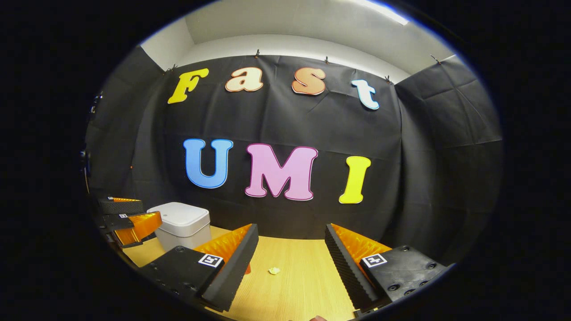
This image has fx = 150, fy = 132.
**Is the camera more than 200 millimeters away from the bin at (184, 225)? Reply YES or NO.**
YES

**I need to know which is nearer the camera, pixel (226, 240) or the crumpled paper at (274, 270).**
Pixel (226, 240)

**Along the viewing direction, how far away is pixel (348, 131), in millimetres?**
731 millimeters

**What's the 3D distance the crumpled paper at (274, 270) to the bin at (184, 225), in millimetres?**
418 millimeters

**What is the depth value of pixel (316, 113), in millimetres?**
739 millimeters

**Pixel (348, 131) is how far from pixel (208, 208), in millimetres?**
961 millimeters

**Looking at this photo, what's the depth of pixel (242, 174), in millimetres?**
720 millimeters

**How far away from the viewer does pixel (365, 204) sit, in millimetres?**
715 millimeters

